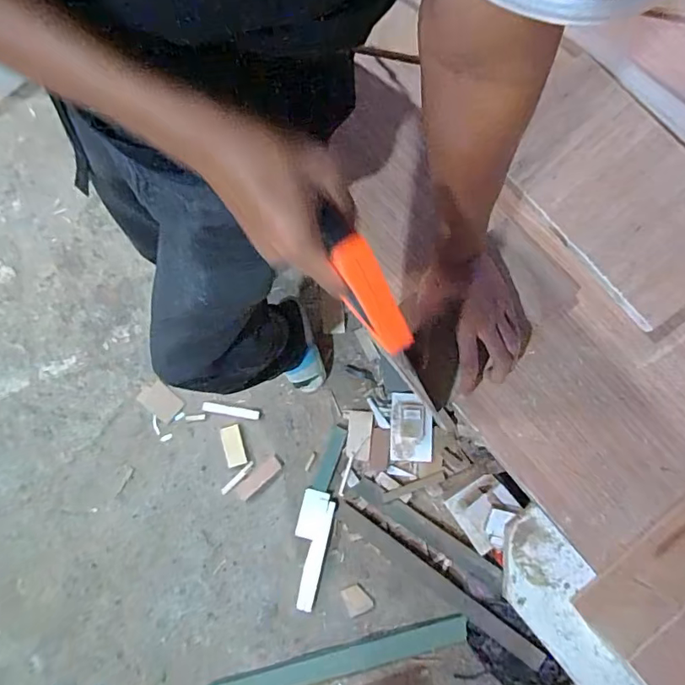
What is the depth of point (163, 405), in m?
1.313
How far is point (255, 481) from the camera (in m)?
1.257
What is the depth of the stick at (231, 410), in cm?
129.8
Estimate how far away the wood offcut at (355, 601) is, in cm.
119.3
